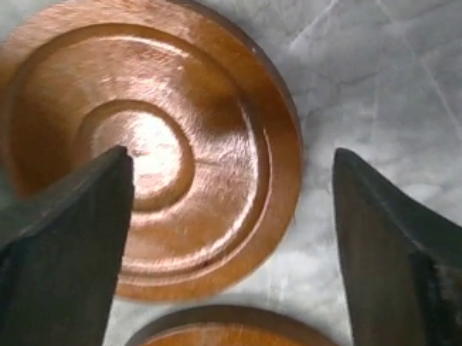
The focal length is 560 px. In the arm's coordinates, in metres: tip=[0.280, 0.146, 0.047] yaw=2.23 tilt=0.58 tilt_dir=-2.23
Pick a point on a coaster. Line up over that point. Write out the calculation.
Coaster: at (145, 73)
Going straight down, the gripper lands at: (247, 128)
Offset right in the image ~ -0.031 m
Offset up in the image ~ 0.017 m
Image right, in the arm's axes = (cos(yaw), sin(yaw)) = (cos(2.23), sin(2.23)) = (-0.612, 0.790)
Image up, in the arm's axes = (-sin(yaw), cos(yaw)) = (-0.790, -0.612)
Move = offset right * image right + offset up * image up = -0.031 * (-0.612, 0.790) + 0.017 * (-0.790, -0.612) = (0.006, -0.035) m
New position = tip + move = (0.280, 0.146) + (0.006, -0.035) = (0.286, 0.111) m
Distance to move = sqrt(0.006**2 + (-0.035)**2) = 0.036 m
Lined up before the move (within 0.02 m)? 0.036 >= 0.02, so no
